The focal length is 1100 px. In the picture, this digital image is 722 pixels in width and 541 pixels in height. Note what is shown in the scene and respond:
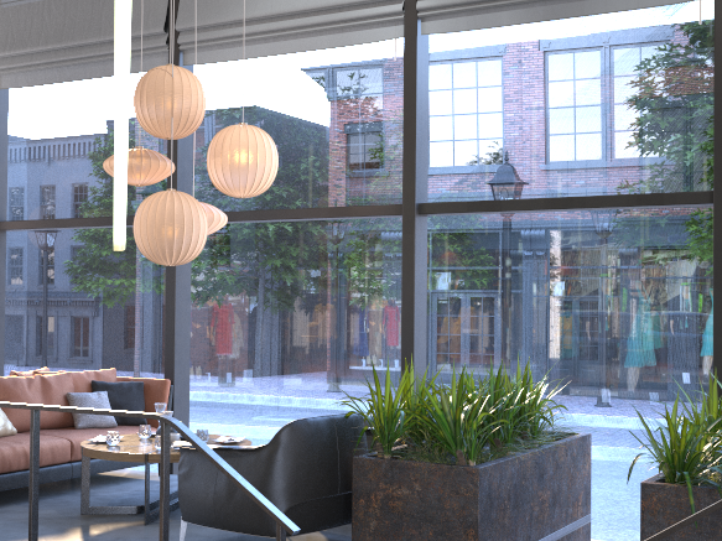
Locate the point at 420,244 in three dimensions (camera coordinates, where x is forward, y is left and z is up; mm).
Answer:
(7624, -410, 179)

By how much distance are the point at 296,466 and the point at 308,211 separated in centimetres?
287

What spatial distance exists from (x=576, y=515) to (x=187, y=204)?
3.03 metres

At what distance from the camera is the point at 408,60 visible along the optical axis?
7626 millimetres

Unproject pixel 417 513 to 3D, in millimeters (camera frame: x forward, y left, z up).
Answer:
(5459, -282, -1208)

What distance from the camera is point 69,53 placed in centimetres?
912

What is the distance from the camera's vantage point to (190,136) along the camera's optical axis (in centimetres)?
871

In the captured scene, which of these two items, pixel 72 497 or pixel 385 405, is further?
pixel 72 497

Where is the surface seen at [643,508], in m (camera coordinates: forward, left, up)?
(4.93, -1.26, -1.06)

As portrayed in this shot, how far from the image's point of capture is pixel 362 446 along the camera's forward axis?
5.95 meters

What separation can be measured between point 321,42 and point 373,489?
12.1ft

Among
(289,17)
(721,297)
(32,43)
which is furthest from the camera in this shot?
(32,43)

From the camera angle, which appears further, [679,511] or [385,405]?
[385,405]

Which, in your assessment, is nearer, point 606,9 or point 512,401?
point 512,401

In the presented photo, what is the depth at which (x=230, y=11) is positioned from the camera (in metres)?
8.31

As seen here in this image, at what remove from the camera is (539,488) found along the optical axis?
6063mm

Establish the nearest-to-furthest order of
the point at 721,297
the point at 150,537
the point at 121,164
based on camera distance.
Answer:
the point at 121,164
the point at 150,537
the point at 721,297

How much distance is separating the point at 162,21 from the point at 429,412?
172 inches

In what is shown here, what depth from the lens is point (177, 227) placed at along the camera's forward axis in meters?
6.71

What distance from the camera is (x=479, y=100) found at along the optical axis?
24.8 feet

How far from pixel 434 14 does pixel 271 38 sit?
1346 millimetres

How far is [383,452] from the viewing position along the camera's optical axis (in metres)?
5.65

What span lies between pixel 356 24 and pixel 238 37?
40.3 inches
